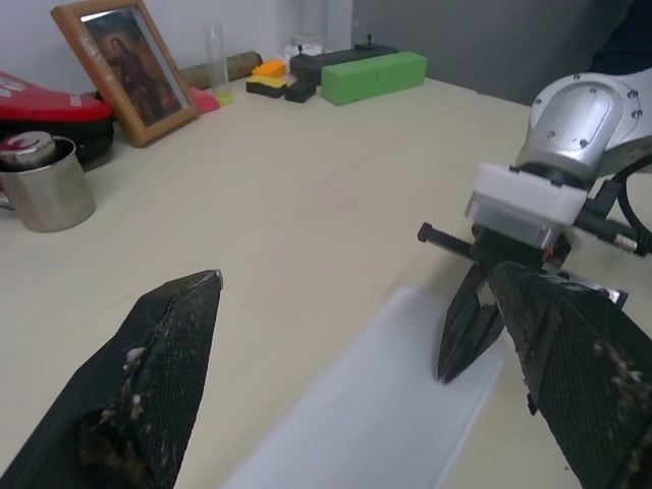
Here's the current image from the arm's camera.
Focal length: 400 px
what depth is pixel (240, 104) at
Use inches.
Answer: 26.3 inches
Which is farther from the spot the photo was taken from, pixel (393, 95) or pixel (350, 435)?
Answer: Pixel (393, 95)
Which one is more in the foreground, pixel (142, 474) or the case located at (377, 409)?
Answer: Pixel (142, 474)
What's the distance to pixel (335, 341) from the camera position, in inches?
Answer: 11.7 inches
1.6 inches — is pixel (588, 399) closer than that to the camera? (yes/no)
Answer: No
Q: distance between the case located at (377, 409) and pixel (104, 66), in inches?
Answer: 20.1 inches
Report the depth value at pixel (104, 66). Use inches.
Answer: 19.5 inches
